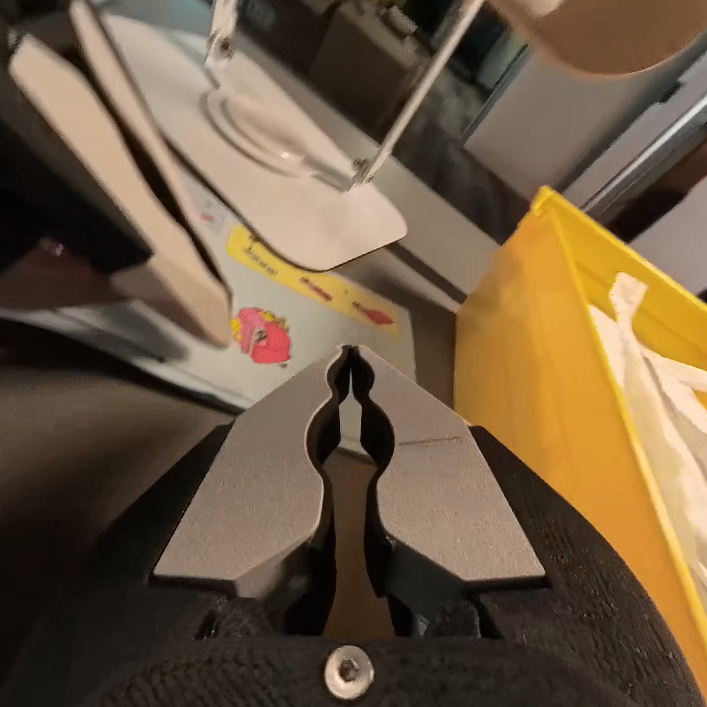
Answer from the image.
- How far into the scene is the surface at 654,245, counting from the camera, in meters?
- 3.864 meters
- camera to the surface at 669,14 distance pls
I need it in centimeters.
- 20.6 centimeters
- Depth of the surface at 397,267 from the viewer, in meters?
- 0.320 meters
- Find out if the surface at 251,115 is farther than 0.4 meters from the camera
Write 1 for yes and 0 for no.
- 0
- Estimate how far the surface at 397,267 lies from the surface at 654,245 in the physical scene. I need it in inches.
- 179.2 inches
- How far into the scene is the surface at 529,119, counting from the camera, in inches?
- 135.0 inches
